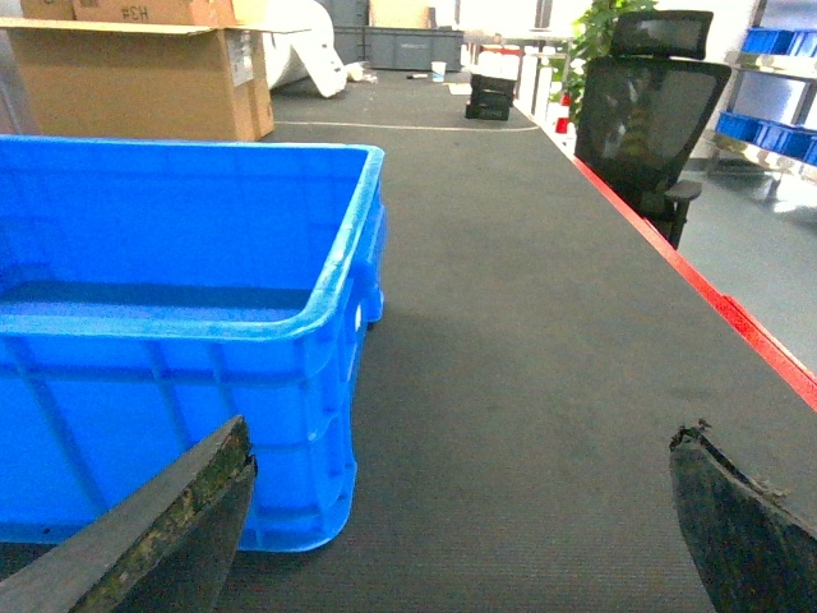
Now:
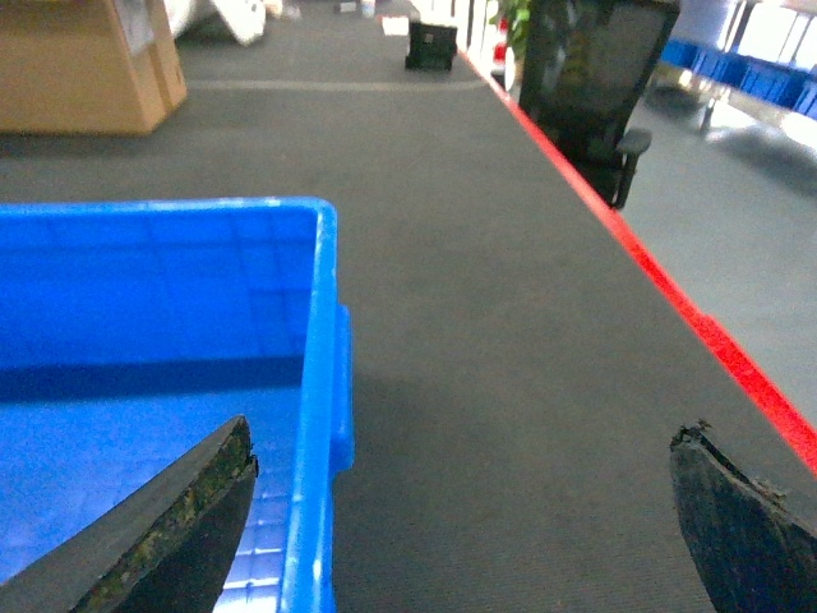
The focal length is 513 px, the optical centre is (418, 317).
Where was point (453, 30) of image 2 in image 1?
[510, 82]
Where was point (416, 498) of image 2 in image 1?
[432, 391]
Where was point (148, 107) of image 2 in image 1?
[242, 127]
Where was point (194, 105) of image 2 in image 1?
[278, 135]
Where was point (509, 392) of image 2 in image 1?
[527, 332]
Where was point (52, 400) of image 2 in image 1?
[144, 305]
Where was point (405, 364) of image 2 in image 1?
[435, 307]
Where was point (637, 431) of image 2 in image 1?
[642, 366]
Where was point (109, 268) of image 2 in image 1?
[202, 194]
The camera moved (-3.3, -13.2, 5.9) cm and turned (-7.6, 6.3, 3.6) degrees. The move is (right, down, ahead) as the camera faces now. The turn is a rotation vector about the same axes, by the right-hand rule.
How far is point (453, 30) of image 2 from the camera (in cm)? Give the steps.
Match in image 1: (510, 82)
Lens distortion: small
Without the rotation = (510, 82) rotated by (7.6, -6.3, -3.6) degrees = (439, -7)
Disparity in y = -7 - 30 = -37 px
Pixels from centre = -7 - 317 = -324 px
Depth = (focal length · move down - pixels from centre · move ahead) / disparity = (513 · (-13.2) - (-324) · 5.9) / (-37) = (-6771.6 - (-1911.6)) / (-37) = -4860 / (-37) = 131.4 cm
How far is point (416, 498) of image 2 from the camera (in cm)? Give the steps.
Match in image 1: (432, 391)
Lens distortion: small
Without the rotation = (432, 391) rotated by (7.6, -6.3, -3.6) degrees = (378, 323)
Disparity in y = 323 - 498 = -175 px
Pixels from centre = 323 - 317 = 6 px
Depth = (focal length · move down - pixels from centre · move ahead) / disparity = (513 · (-13.2) - 6 · 5.9) / (-175) = (-6771.6 - 35.4) / (-175) = -6807 / (-175) = 38.9 cm
